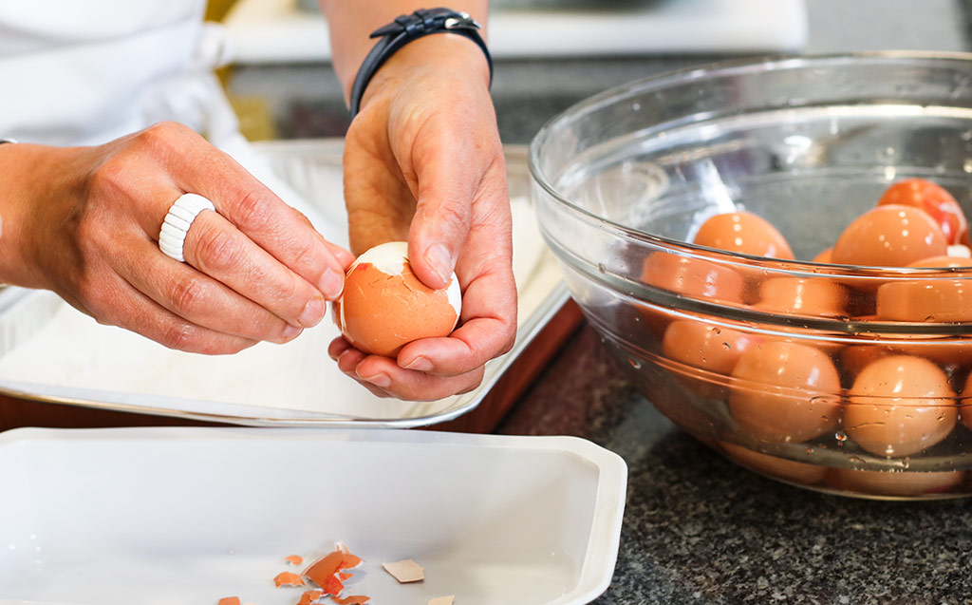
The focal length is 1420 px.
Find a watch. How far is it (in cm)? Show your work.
Pixel: (409, 34)
Endpoints: (351, 86), (469, 15)
Span in the image = sqrt((469 - 351)^2 + (86 - 15)^2) = 138 px
Actual span ≈ 6.5 cm
Distance from the camera = focal length * actual span / span in the image = 1420 * 6.5 / 138 = 66.9 cm
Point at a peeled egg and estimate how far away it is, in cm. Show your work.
Pixel: (393, 303)
Endpoints: (341, 295), (458, 311)
Span in the image = sqrt((458 - 341)^2 + (311 - 295)^2) = 118 px
Actual span ≈ 4.7 cm
Distance from the camera = focal length * actual span / span in the image = 1420 * 4.7 / 118 = 56.6 cm
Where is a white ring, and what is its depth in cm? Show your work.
Pixel: (180, 224)
Endpoints: (164, 254), (196, 195)
Span in the image = sqrt((196 - 164)^2 + (254 - 195)^2) = 67 px
Actual span ≈ 2.5 cm
Distance from the camera = focal length * actual span / span in the image = 1420 * 2.5 / 67 = 53.0 cm
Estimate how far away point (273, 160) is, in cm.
82.9
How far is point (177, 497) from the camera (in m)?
0.58
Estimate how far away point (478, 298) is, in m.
0.57
